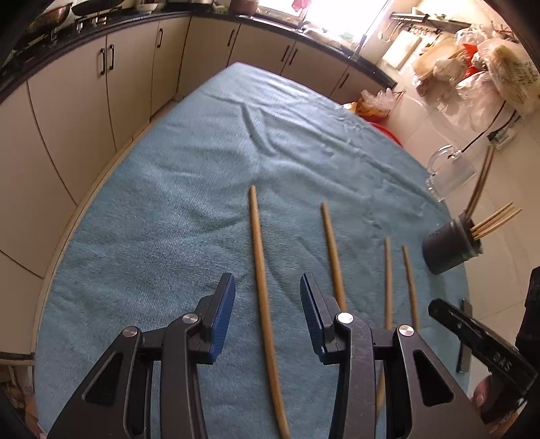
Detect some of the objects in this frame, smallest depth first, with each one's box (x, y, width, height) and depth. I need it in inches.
wooden chopstick: [249, 186, 41, 253], 5.1 in
blue tablecloth: [35, 64, 433, 375], 5.9 in
wooden chopstick: [321, 202, 26, 110], 7.3 in
wooden chopstick: [376, 237, 17, 181], 7.4 in
wooden chopstick: [402, 246, 18, 84], 8.1 in
clear plastic bag: [361, 88, 34, 25], 36.3 in

